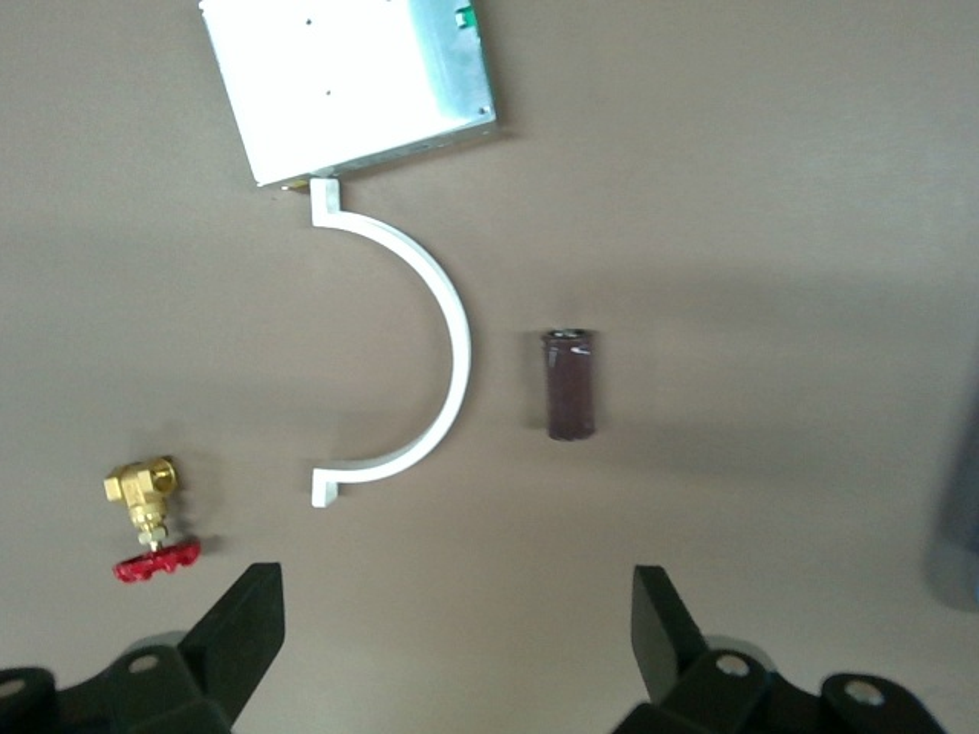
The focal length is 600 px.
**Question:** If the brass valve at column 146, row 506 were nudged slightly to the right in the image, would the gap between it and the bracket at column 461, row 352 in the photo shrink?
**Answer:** yes

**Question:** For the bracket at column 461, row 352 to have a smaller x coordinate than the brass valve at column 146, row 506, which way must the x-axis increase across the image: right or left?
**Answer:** left

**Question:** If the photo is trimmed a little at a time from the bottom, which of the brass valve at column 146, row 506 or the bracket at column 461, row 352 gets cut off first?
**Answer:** the brass valve

